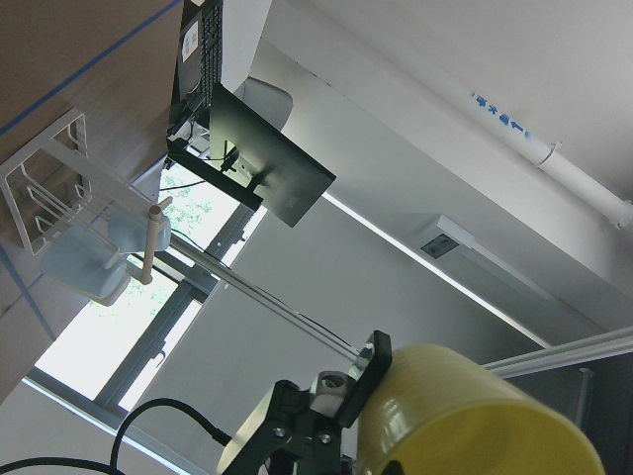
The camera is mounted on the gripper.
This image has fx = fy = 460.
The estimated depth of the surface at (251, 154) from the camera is 1.1 m.
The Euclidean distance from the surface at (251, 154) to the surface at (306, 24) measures 1.5 m.
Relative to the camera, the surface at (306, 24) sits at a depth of 2.3 m.
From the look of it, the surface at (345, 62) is 2.3 m from the camera.
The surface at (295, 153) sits 1.0 m from the camera.
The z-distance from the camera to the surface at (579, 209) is 2.5 m.
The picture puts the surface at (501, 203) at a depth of 2.4 m.
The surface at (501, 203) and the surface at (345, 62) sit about 1.1 m from each other.
